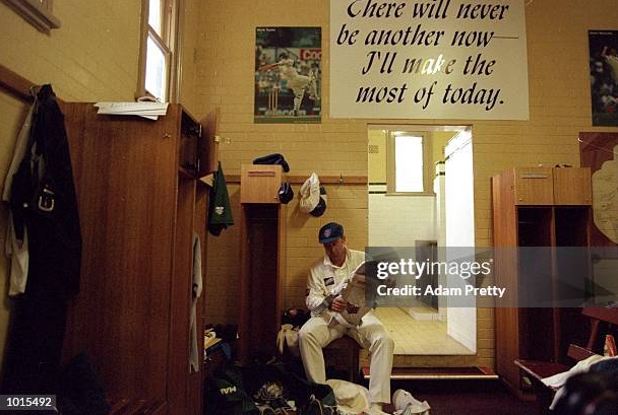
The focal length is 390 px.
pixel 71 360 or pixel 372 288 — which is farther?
pixel 372 288

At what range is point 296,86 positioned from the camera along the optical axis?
12.5ft

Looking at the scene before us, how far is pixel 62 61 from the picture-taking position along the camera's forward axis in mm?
1967

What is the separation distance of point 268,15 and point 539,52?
2666 millimetres

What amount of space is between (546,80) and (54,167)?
4115 mm

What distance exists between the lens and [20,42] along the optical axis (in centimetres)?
169

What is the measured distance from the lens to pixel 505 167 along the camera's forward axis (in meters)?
3.71

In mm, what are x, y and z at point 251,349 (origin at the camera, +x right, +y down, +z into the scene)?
(-514, 1271, 3490)

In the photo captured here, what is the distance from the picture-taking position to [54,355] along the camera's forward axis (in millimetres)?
1602

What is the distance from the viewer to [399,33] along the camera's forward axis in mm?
3832

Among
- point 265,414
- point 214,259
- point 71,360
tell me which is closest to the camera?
point 71,360

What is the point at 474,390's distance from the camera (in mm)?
3244

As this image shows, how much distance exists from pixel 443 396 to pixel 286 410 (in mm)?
1306

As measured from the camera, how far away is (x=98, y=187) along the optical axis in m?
1.84

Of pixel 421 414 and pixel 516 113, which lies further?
pixel 516 113

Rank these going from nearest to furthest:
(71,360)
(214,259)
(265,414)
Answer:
1. (71,360)
2. (265,414)
3. (214,259)

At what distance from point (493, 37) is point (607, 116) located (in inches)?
52.2

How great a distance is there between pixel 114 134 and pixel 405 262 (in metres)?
2.92

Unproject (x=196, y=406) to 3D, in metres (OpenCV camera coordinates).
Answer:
(-0.68, 1.20, 2.36)

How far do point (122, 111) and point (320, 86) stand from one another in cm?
233

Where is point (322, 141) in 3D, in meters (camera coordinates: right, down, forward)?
(0.13, -0.64, 3.78)

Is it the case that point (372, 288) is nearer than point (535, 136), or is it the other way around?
point (372, 288)

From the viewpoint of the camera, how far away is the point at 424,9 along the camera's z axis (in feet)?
12.6
